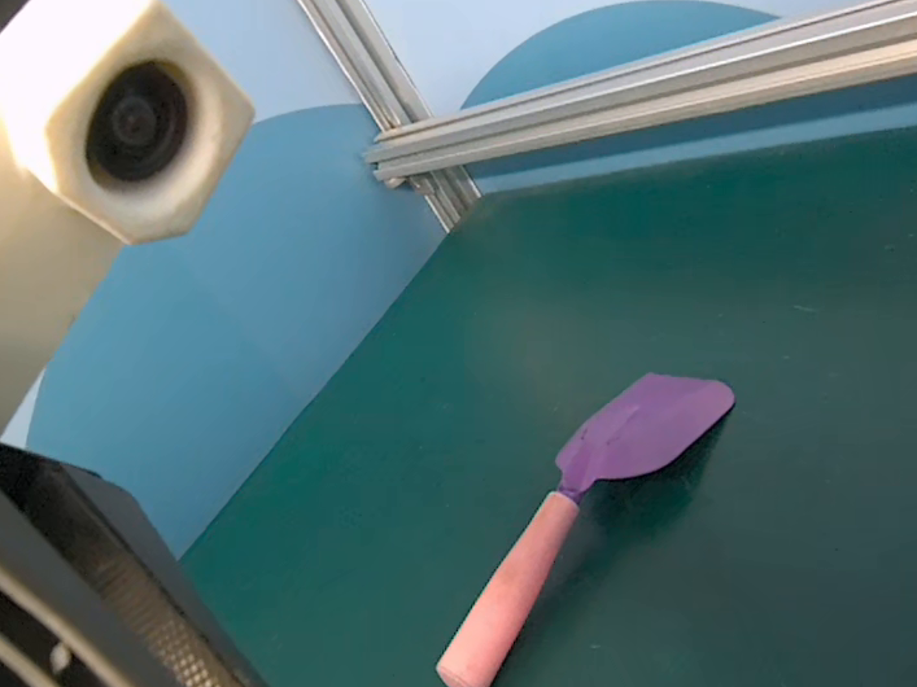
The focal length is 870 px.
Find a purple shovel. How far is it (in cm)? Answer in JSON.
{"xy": [667, 411], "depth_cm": 45.0}
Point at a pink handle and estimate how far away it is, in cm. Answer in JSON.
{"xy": [468, 665], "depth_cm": 40.4}
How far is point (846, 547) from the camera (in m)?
0.349
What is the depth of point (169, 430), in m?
0.715
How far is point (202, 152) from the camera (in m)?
0.139
